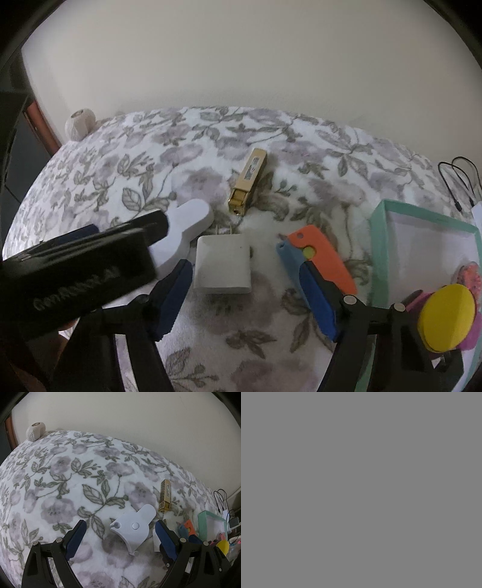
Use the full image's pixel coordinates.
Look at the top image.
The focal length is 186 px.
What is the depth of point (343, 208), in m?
0.170
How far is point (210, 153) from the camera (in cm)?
23.1
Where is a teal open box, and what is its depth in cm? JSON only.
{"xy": [377, 229], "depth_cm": 13.8}
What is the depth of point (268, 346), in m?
0.111
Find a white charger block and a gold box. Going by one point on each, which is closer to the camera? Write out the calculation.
White charger block: at (223, 269), depth ≈ 12.5 cm
Gold box: at (249, 181), depth ≈ 17.5 cm
Depths: 12.5 < 17.5
Closer to the camera: white charger block
